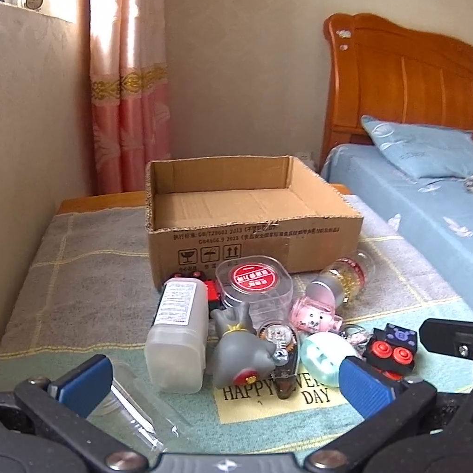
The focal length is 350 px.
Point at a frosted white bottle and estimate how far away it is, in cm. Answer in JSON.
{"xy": [177, 336], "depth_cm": 25.1}
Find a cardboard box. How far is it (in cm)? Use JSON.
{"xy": [210, 210], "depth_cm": 52.1}
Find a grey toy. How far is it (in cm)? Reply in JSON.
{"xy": [242, 359], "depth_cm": 26.9}
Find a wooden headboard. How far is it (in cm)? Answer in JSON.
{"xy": [392, 71], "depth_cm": 122.4}
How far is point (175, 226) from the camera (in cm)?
47.4
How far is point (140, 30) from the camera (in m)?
0.64
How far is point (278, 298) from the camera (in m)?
0.34
